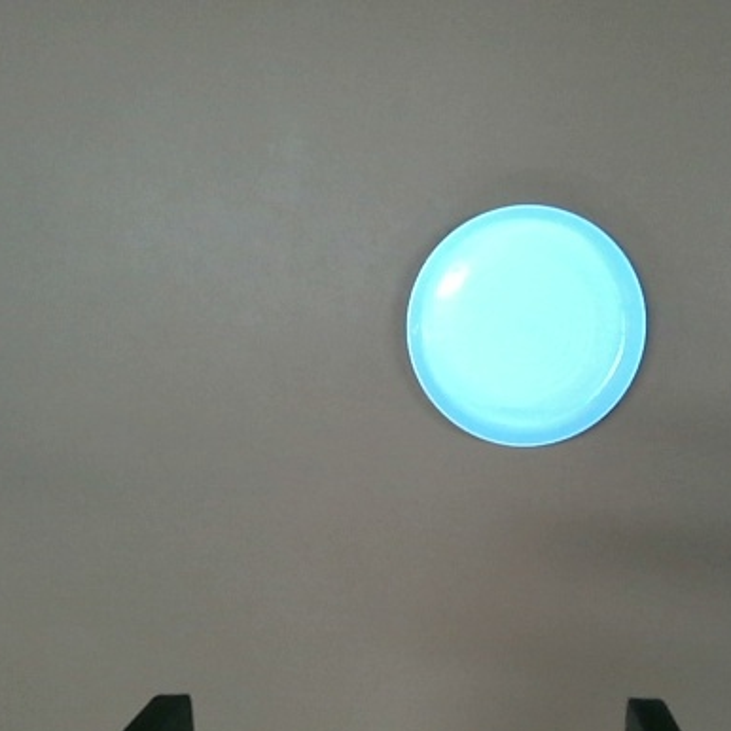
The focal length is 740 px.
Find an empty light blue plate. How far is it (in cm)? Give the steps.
Location: (525, 326)
Edge pixels: (406, 326), (646, 326)
Size in pixels = 646 - 406 = 240 px
Physical size ≈ 18.7 cm
Depth = focal length * physical size / size in pixels = 740 * 18.7 / 240 = 57.7 cm
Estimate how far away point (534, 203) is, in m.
0.571
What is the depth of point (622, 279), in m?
0.563
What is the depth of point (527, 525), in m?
0.617
